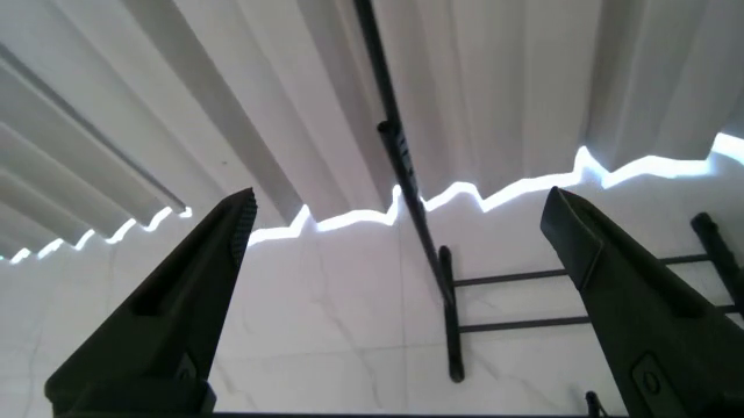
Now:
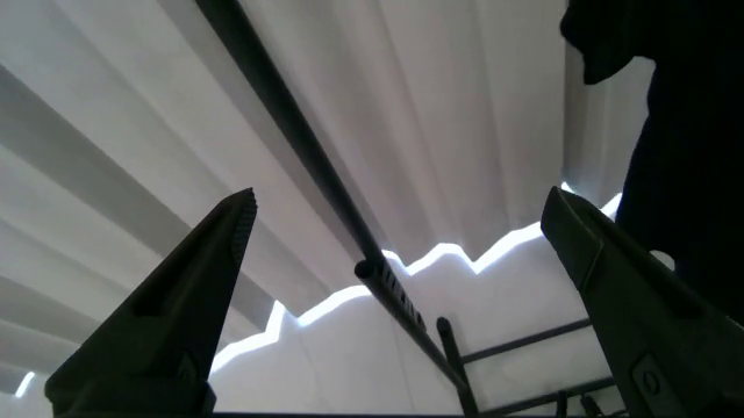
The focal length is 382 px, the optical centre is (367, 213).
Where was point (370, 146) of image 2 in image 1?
[411, 70]
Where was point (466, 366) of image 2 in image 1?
[457, 288]
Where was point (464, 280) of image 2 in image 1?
[472, 216]
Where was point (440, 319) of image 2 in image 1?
[442, 247]
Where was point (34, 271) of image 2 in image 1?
[115, 128]
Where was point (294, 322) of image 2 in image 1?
[315, 225]
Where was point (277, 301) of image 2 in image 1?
[305, 205]
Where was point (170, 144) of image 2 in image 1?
[244, 31]
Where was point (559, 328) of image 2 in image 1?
[548, 271]
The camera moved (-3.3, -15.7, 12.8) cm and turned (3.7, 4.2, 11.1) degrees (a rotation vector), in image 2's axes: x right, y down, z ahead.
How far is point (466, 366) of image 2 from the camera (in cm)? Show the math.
In image 1: (457, 288)
Lens distortion: small
Corrected for the turn = (457, 288) rotated by (-3.7, -4.2, -11.1) degrees = (444, 296)
Parallax in y = 296 - 366 = -70 px
Pixels from centre = 296 - 213 = 83 px
Depth = (focal length · move down - pixels from centre · move ahead) / parallax = (382 · (-15.7) - 83 · 12.8) / (-70) = (-5997.4 - 1062.4) / (-70) = -7059.8 / (-70) = 100.9 cm
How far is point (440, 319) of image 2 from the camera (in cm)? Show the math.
In image 1: (442, 247)
Lens distortion: small
Corrected for the turn = (442, 247) rotated by (-3.7, -4.2, -11.1) degrees = (421, 259)
Parallax in y = 259 - 319 = -60 px
Pixels from centre = 259 - 213 = 46 px
Depth = (focal length · move down - pixels from centre · move ahead) / parallax = (382 · (-15.7) - 46 · 12.8) / (-60) = (-5997.4 - 588.8) / (-60) = -6586.2 / (-60) = 109.8 cm
